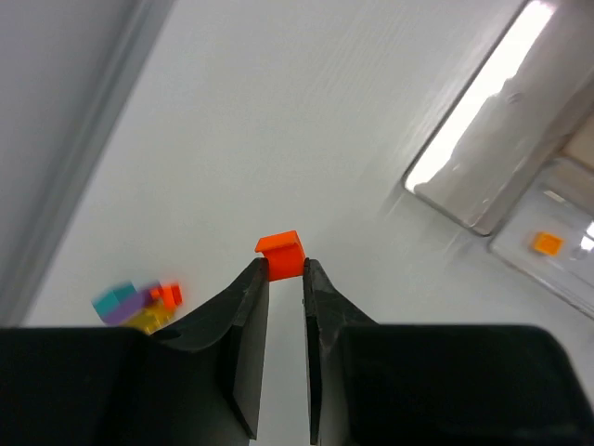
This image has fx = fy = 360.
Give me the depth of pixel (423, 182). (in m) 0.328 m
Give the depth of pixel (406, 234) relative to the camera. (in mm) 335 mm
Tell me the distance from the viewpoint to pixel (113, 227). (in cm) 41.4 cm
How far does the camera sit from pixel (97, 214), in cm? 41.9 cm
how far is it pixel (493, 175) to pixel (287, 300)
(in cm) 22.4 cm
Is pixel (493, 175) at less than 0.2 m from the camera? no
